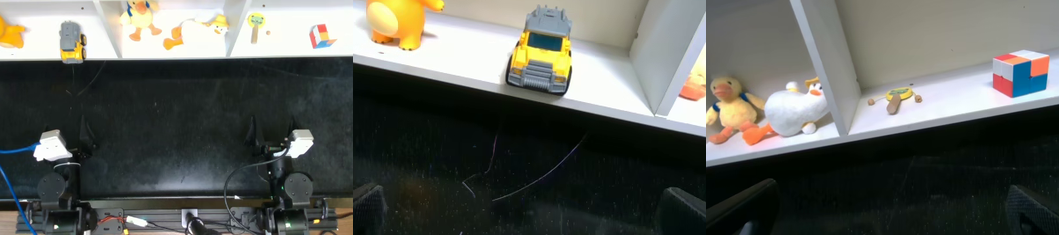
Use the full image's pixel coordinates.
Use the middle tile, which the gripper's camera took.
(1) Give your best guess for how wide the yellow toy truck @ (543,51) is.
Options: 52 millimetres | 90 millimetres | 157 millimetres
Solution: 52 millimetres
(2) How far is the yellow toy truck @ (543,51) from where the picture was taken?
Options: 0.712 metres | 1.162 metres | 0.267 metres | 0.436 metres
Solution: 0.267 metres
